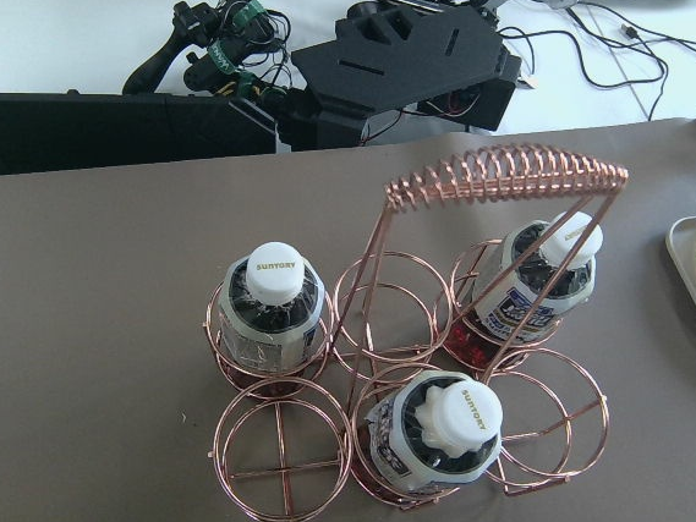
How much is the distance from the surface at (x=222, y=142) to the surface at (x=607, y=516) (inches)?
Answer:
19.9
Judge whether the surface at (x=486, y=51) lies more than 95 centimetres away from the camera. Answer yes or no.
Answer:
No
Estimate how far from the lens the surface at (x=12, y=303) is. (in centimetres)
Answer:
49.3
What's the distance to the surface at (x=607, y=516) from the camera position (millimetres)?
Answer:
460
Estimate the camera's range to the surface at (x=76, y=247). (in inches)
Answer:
20.7
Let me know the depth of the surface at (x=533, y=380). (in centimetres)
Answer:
50.8
